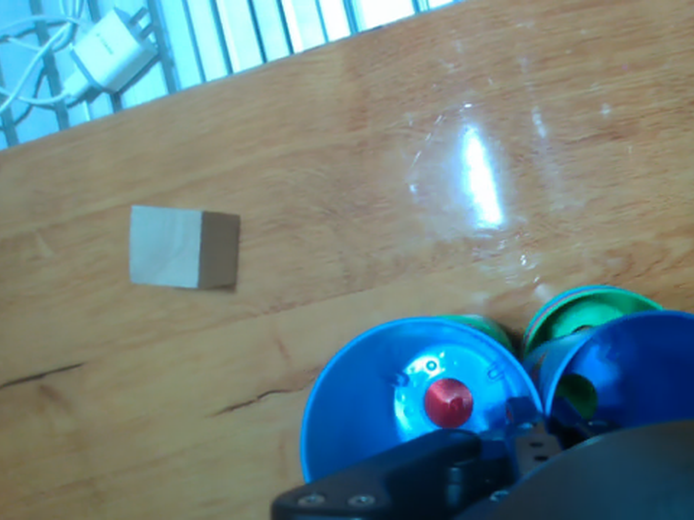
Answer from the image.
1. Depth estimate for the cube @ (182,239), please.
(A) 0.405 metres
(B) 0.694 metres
(A)
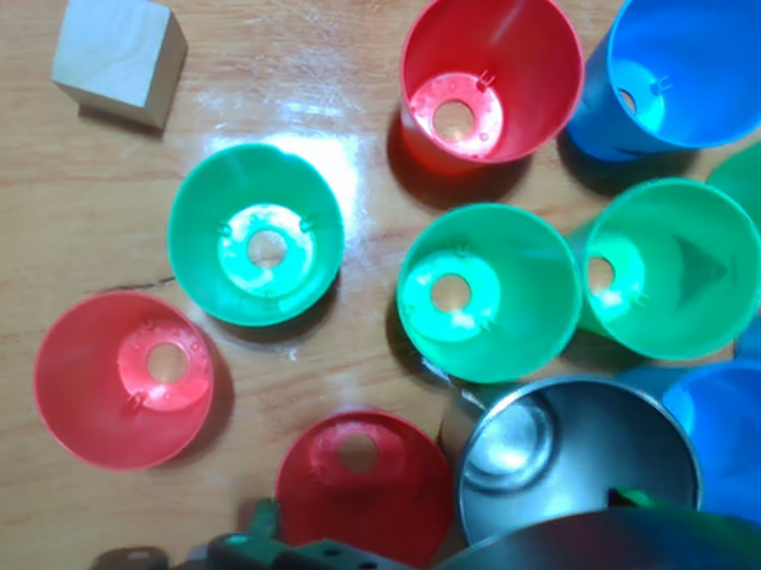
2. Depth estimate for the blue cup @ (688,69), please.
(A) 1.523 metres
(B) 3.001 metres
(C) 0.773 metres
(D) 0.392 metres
(D)
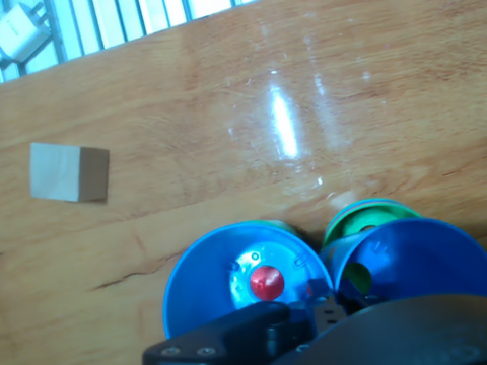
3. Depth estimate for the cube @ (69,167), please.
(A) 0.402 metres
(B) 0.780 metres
(A)
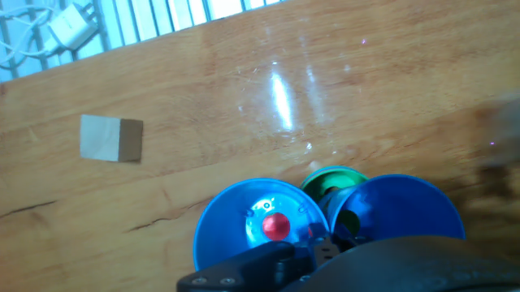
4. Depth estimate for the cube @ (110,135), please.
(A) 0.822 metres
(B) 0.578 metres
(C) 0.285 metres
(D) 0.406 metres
(D)
